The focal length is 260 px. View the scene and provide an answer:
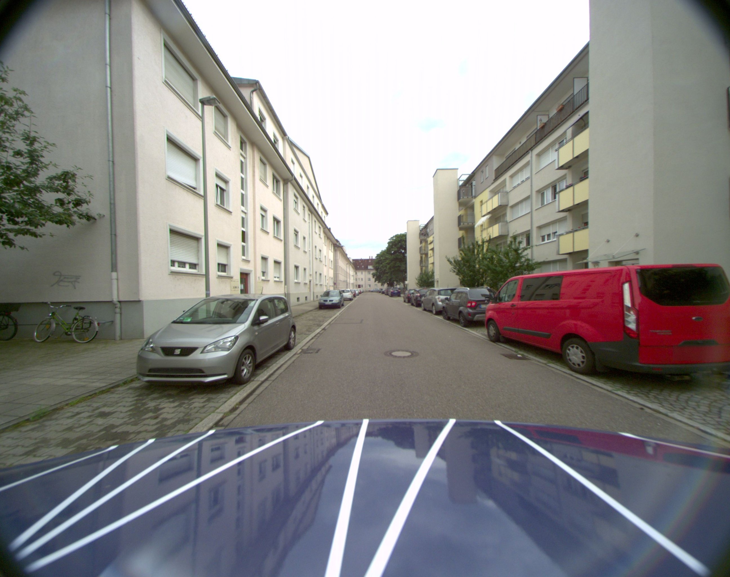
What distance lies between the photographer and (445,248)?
32064 mm

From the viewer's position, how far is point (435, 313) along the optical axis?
1503 cm

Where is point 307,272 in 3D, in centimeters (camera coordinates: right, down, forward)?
(-589, -187, 2568)

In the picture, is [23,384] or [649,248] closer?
[23,384]

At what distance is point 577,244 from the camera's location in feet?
48.9

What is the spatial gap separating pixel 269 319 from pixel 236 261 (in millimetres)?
8318

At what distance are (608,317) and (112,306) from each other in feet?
37.1

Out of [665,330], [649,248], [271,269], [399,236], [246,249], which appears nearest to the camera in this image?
[665,330]

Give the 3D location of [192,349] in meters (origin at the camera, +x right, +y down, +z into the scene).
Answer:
(-2.64, 0.88, 3.89)

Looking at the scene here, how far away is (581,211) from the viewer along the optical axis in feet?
51.5

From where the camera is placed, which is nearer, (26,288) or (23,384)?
(23,384)

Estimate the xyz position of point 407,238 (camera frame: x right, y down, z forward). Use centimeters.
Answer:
(935, -1203, 5796)

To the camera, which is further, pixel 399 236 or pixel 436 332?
pixel 399 236

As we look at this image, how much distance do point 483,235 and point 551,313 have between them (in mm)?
24308

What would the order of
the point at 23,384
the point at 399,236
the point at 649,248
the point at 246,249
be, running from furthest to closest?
the point at 399,236, the point at 246,249, the point at 649,248, the point at 23,384

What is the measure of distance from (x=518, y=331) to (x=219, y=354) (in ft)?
21.3

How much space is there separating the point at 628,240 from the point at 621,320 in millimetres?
7365

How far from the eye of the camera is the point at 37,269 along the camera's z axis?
7187 mm

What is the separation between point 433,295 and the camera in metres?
15.7

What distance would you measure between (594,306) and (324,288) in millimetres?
32462

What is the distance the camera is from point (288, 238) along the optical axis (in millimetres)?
19964

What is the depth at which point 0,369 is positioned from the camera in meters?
5.03

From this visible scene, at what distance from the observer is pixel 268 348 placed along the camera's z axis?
17.1ft
